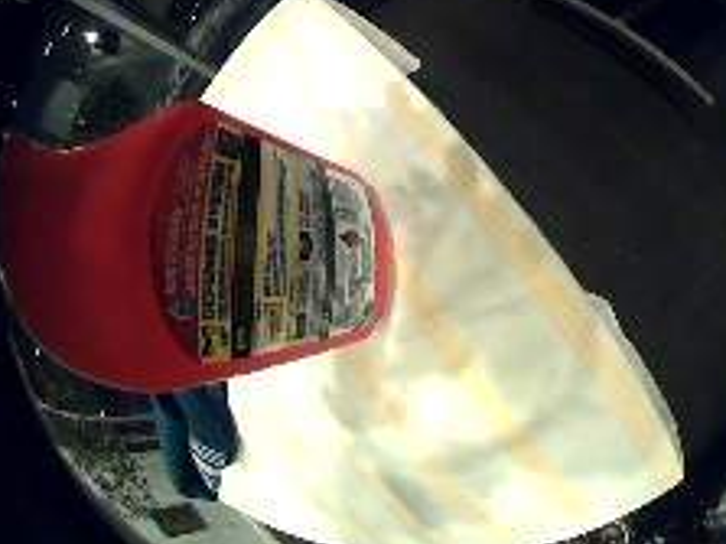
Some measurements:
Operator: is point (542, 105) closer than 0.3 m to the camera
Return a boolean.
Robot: false
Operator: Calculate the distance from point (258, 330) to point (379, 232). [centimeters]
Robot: approx. 8.7 cm
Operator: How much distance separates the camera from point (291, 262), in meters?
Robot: approx. 0.098 m
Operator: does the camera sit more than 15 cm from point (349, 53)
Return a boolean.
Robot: true
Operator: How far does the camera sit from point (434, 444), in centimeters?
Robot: approx. 14.2 cm
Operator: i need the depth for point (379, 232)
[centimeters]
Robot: approx. 14.7 cm
